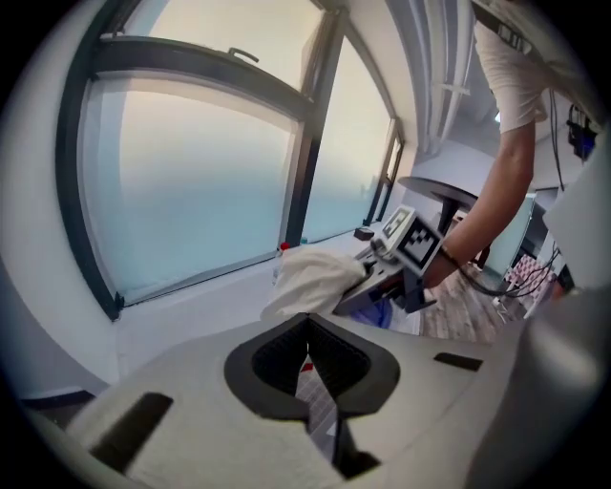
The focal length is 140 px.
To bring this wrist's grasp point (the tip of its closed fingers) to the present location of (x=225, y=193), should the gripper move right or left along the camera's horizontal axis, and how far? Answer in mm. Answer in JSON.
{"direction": "left", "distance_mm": 316}

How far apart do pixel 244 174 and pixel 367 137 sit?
1.230m

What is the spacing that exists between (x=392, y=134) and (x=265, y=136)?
1.911 m

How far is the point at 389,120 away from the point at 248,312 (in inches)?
96.84

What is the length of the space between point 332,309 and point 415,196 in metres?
3.667

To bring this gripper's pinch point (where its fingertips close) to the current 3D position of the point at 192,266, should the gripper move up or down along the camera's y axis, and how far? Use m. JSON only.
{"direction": "down", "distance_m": 0.041}

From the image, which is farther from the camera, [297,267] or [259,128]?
[259,128]

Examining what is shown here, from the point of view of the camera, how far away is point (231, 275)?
0.587 metres

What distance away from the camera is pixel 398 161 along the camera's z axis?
7.093ft

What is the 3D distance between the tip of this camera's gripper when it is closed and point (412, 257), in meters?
0.152

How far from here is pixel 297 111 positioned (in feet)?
1.610

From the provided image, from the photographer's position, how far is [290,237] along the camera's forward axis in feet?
2.589

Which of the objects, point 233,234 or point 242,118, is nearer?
point 242,118

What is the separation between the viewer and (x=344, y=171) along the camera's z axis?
1.049 meters

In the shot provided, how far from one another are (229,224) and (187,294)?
324 mm

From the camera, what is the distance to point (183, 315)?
1.207ft

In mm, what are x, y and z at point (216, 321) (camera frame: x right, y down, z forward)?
(-298, 258, 398)

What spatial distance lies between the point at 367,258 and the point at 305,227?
0.733 m

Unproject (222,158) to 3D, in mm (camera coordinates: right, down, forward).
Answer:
(-296, -304, 425)

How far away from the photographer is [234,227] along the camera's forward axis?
583 mm

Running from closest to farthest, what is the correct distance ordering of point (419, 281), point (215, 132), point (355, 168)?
point (419, 281)
point (215, 132)
point (355, 168)

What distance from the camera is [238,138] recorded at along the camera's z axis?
0.429m

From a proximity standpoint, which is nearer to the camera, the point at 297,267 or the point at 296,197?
the point at 297,267

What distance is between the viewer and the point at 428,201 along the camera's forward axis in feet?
8.477

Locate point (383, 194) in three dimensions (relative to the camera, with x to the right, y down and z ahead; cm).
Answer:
(135.2, -87.1, 229.9)

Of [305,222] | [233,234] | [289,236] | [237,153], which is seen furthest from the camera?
[305,222]

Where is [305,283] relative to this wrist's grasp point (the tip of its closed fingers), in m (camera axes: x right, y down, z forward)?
(-0.009, 0.003, 0.090)
